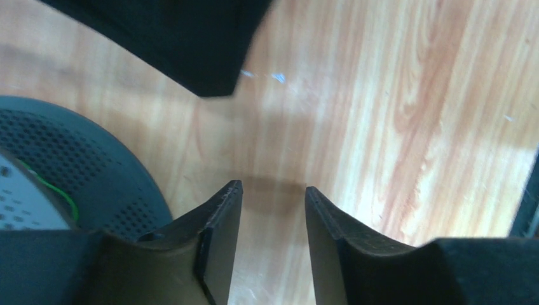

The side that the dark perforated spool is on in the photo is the left.
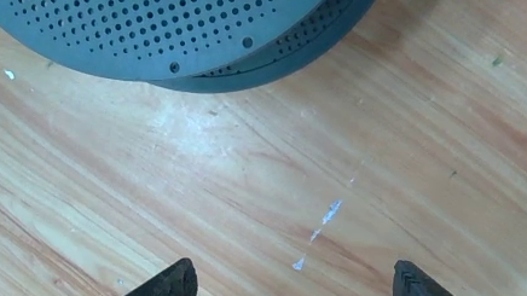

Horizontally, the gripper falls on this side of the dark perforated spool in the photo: right
